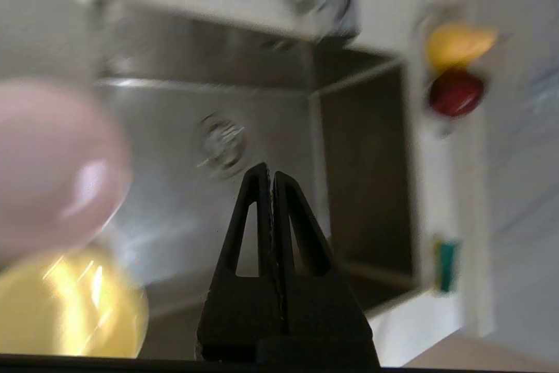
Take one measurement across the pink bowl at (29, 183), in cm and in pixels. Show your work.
Real size ≈ 13.0 cm
Edge pixels: (5, 81), (45, 249)
Apparent size = √((45 − 5)² + (249 − 81)²) = 173 px
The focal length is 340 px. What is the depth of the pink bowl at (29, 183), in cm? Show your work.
Distance from the camera = focal length × real size / apparent size = 340 × 13.0 / 173 = 25.5 cm
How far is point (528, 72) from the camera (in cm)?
53.7
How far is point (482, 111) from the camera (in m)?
0.593
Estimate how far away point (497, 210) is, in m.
0.588
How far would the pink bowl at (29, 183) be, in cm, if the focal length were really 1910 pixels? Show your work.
Distance from the camera = focal length × real size / apparent size = 1910 × 13.0 / 173 = 143.5 cm
